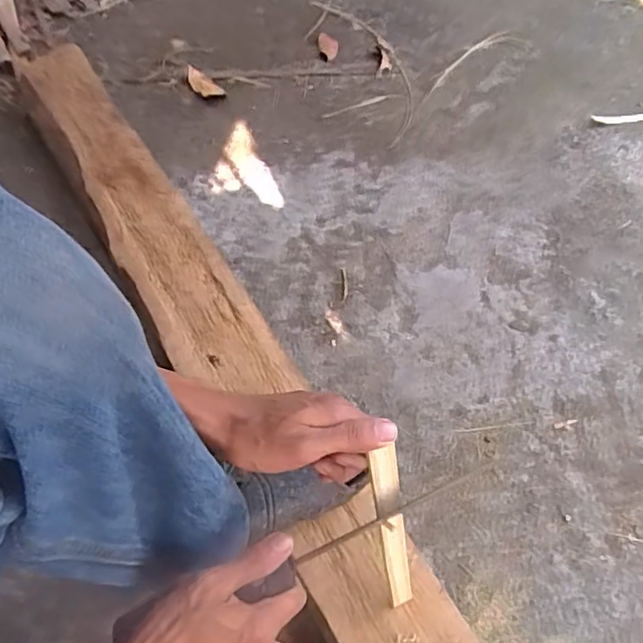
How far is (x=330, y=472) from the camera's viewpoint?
410 millimetres

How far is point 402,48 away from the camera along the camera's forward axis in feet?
3.75

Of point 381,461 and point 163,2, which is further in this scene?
point 163,2

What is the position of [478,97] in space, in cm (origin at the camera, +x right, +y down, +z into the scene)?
(28.6, -40.0, 105.5)

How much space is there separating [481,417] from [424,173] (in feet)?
1.44

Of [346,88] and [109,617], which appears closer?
[109,617]

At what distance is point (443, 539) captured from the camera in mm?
614

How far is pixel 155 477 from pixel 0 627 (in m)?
0.39

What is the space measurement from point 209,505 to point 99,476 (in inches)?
5.13

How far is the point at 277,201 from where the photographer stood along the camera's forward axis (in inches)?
35.71

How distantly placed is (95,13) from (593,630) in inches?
51.40

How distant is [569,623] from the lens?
560 mm

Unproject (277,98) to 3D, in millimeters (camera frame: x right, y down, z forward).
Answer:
(-75, -390, 1060)

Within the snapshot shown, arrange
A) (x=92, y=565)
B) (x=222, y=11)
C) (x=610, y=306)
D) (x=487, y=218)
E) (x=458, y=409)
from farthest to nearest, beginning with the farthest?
(x=222, y=11) → (x=487, y=218) → (x=610, y=306) → (x=458, y=409) → (x=92, y=565)

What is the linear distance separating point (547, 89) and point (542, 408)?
0.65 meters

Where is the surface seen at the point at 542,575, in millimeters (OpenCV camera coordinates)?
(240, 275, 587)

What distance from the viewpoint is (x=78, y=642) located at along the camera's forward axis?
0.56 metres

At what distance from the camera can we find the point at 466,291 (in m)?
0.81

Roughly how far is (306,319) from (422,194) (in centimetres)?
30.4

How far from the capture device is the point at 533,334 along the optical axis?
77.1cm

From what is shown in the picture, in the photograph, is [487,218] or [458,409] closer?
[458,409]

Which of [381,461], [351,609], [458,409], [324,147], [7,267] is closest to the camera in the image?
[7,267]

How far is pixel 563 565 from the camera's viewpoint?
0.59m
